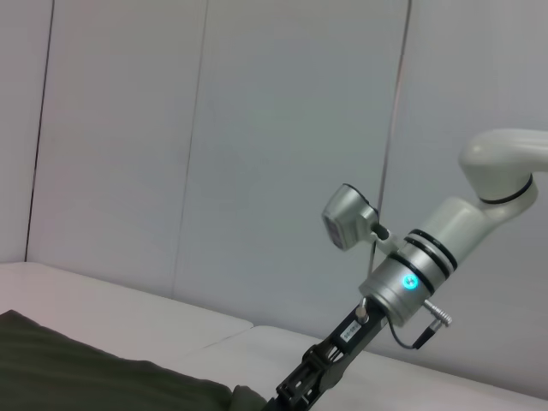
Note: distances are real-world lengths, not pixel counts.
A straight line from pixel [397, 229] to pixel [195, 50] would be 49.3 cm long.
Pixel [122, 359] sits 63.2 cm from the camera.
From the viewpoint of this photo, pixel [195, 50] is 97.0 cm away.
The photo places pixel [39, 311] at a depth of 81.4 cm.
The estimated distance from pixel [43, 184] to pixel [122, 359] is 62.0 cm.
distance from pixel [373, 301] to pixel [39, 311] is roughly 55.0 cm
